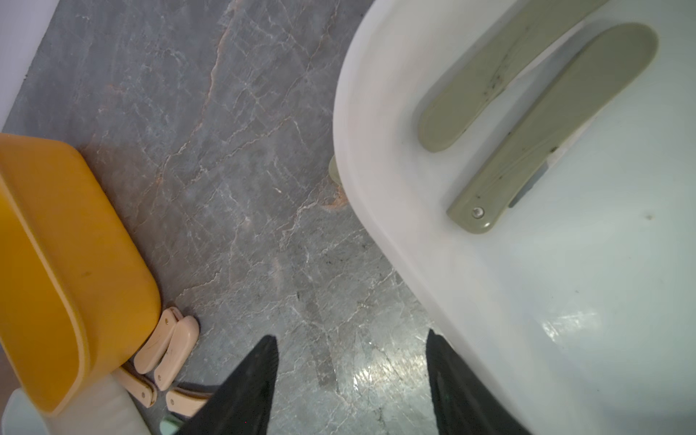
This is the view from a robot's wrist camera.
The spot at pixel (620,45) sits 9.6 centimeters from the camera.
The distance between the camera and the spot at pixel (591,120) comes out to 10.3 centimeters.
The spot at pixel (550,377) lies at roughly 12.6 centimeters from the camera.
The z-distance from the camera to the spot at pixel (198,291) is 21.9 centimeters.
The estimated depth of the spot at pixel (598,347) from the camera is 11.9 centimeters.
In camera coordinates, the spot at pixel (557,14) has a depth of 10.7 centimeters.
